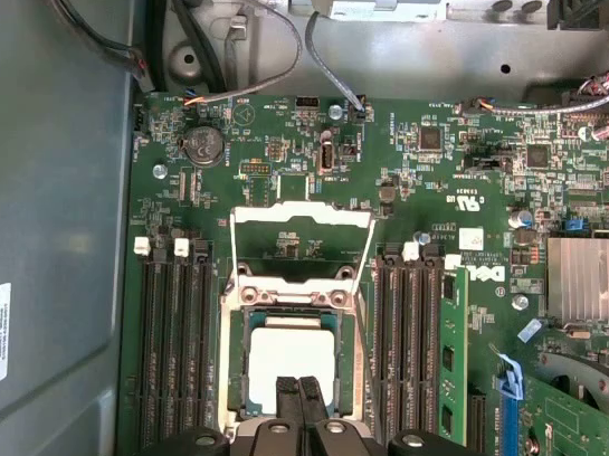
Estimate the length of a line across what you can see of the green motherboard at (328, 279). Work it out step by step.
Physical size ≈ 23.3 cm
Edges: (125, 274), (577, 287)
Size in pixels = sqrt((577 - 125)^2 + (287 - 274)^2) = 452 px
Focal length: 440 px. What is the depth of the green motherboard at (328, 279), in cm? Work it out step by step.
Depth = focal length * physical size / size in pixels = 440 * 23.3 / 452 = 22.7 cm
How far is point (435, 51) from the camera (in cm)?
25.8
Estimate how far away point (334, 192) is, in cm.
23.9
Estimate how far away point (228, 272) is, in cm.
23.7
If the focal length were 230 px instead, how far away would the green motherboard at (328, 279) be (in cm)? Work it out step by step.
Depth = focal length * physical size / size in pixels = 230 * 23.3 / 452 = 11.9 cm
